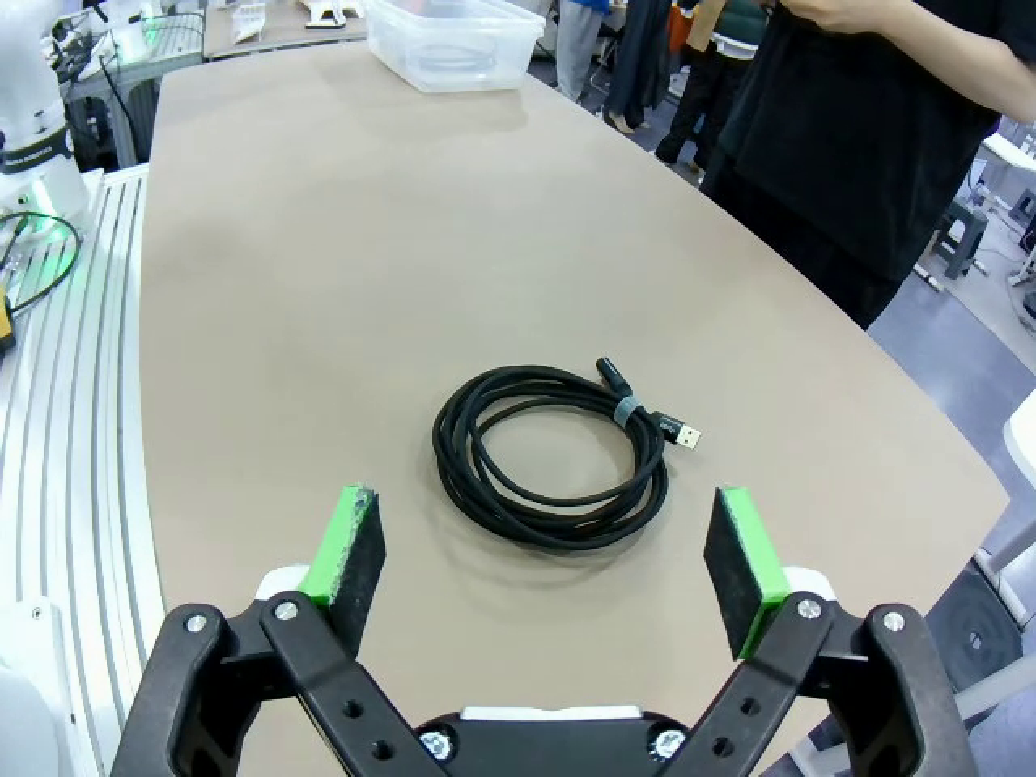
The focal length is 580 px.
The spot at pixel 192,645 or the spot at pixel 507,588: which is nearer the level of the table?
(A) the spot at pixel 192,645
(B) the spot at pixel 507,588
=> B
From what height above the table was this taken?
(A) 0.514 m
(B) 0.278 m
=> B
